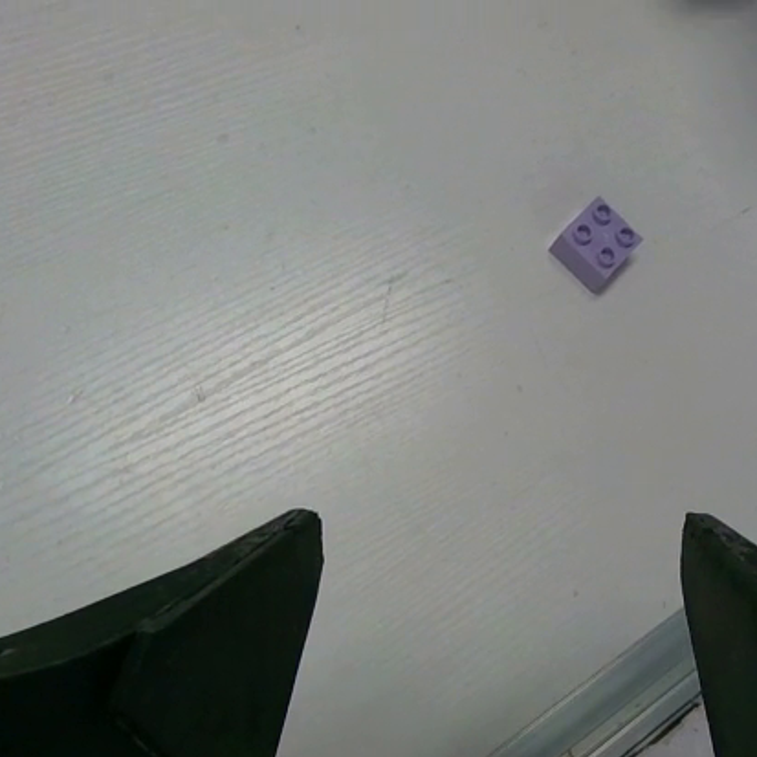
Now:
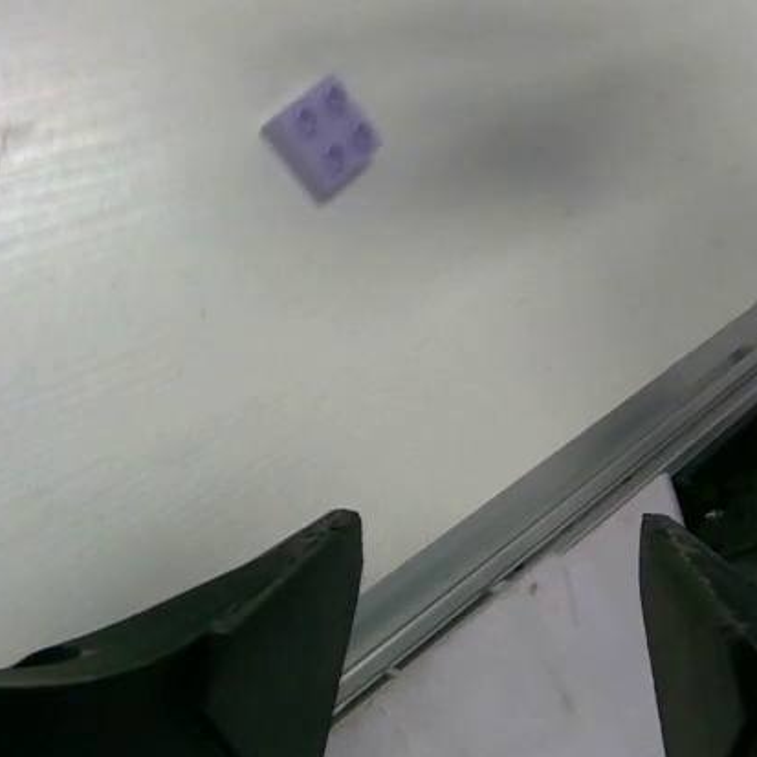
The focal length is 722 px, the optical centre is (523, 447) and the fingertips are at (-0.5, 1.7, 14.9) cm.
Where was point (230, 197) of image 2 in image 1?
[531, 301]
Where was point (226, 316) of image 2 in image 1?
[535, 389]
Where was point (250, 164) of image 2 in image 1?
[543, 276]
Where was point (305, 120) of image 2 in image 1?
[581, 232]
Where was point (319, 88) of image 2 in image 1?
[590, 208]
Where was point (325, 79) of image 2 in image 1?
[593, 201]
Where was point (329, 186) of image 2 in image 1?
[603, 278]
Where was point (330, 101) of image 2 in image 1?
[599, 216]
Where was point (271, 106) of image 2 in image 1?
[555, 231]
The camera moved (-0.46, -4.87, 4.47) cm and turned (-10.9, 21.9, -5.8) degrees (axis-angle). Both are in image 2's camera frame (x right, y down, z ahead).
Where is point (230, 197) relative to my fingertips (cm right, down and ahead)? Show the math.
Same point in image 1: (531, 301)
Lens distortion: small
Corrected for the turn = (531, 301) rotated by (10.9, -21.9, 5.8) degrees = (258, 119)
Disparity in y = 119 − 197 = -78 px
Pixels from centre = 119 − 447 = -328 px
Depth = (focal length × move down − pixels from centre × move ahead) / disparity = (722 × (-4.87) − (-328) × 4.47) / (-78) = (-3516.14 − (-1466.16)) / (-78) = -2049.98 / (-78) = 26.3 cm
Right of the camera ≈ -10.8 cm
Down from the camera ≈ -9.2 cm
From the fingertips = (right, down, depth) − fingertips = (-10.8, -9.2, 26.3) − (-0.5, 1.7, 14.9) = (-10.3, -10.9, 11.4) cm
Would the fingertips close on that exact spot? no
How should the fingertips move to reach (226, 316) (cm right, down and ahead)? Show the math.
Same point in image 1: (535, 389)
Lens distortion: small
Corrected for the turn = (535, 389) rotated by (10.9, -21.9, 5.8) degrees = (256, 223)
Disparity in y = 223 − 316 = -93 px
Pixels from centre = 223 − 447 = -224 px
Depth = (focal length × move down − pixels from centre × move ahead) / disparity = (722 × (-4.87) − (-224) × 4.47) / (-93) = (-3516.14 − (-1001.28)) / (-93) = -2514.86 / (-93) = 27.0 cm
Right of the camera = (x − centre x) × depth / focal length = (226 − 523) × 27.0 / 722 = -11.1 cm
Down from the camera = (y − centre y) × depth / focal length = (316 − 447) × 27.0 / 722 = -4.9 cm
From the fingertips = (right, down, depth) − fingertips = (-11.1, -4.9, 27.0) − (-0.5, 1.7, 14.9) = (-10.6, -6.6, 12.1) cm
Would the fingertips close on that exact spot? no
